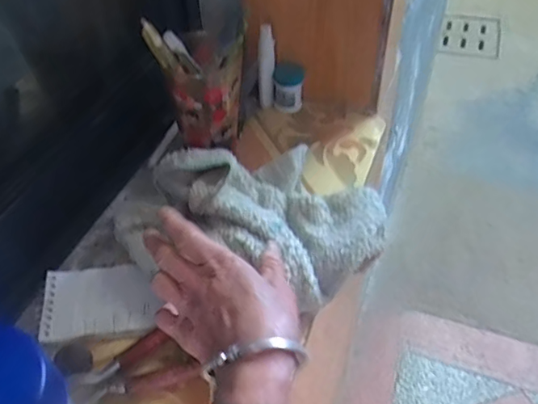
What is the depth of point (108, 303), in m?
0.478
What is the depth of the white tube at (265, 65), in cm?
65.4
